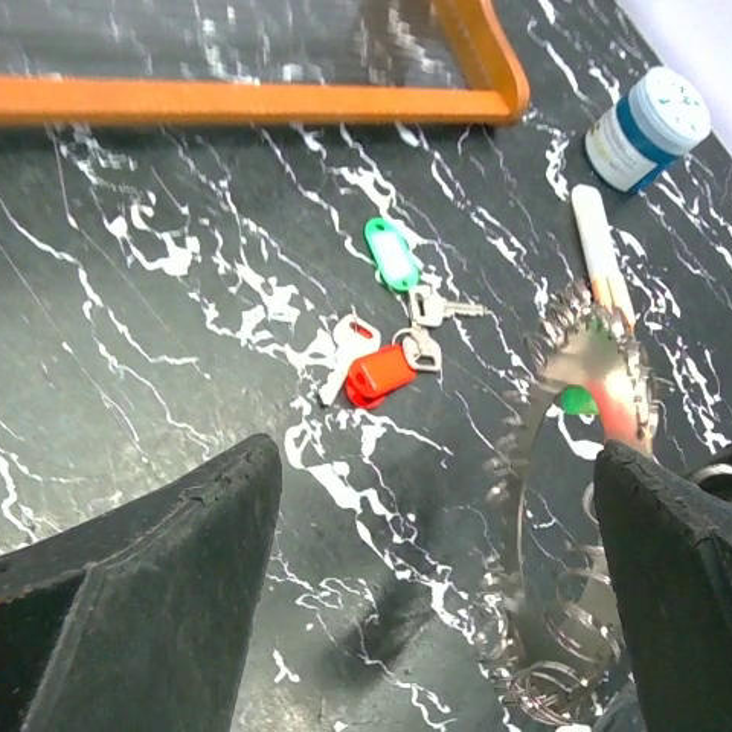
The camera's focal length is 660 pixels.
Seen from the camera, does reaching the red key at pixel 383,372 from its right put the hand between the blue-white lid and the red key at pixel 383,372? Yes.
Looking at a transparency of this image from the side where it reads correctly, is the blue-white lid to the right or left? Right.
